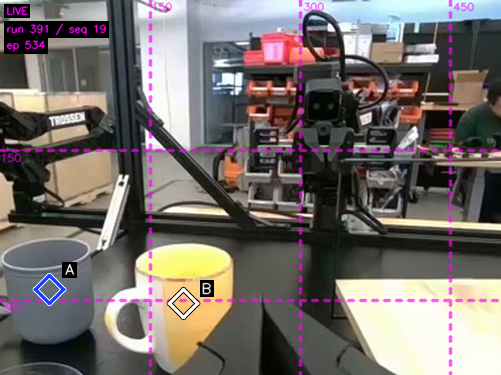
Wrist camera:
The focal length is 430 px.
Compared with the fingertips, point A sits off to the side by 170 mm left.
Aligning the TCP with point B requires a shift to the left.
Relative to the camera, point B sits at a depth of 348 mm.
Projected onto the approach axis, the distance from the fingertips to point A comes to 269 mm.
